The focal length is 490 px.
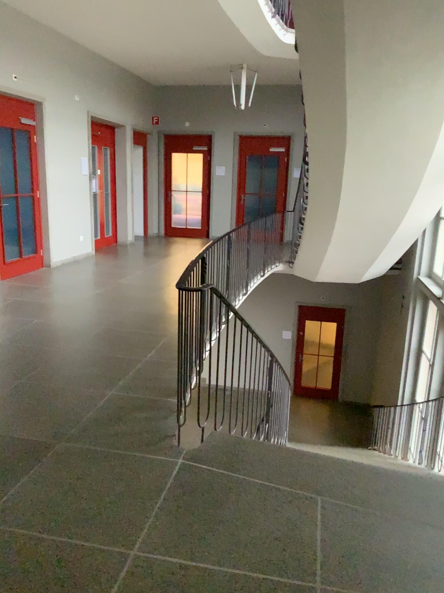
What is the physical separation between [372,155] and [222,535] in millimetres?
3661

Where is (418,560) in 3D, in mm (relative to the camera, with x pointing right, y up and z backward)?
(784, -1072, -1951)

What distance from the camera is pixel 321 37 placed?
3.51m

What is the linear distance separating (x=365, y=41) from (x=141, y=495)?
3212 mm

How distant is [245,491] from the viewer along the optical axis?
2.35m

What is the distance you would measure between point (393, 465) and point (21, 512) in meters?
1.86

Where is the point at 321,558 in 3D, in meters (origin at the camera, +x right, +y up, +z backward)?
(0.40, -1.06, -1.94)

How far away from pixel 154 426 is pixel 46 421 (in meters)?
0.65

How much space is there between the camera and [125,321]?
4883 millimetres

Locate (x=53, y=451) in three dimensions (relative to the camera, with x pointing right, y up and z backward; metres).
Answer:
(-0.89, -0.86, -2.61)

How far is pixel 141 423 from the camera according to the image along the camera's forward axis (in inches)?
116

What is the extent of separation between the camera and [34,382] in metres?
3.46

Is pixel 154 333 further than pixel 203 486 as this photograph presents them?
Yes

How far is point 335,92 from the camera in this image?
3.94 meters

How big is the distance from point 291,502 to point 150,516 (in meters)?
0.65

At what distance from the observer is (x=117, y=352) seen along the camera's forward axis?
4.08 meters

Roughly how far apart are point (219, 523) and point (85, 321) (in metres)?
3.10

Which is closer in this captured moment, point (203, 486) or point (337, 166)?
point (203, 486)

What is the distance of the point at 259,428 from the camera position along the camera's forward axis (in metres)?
3.98

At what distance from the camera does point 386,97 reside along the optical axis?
152 inches
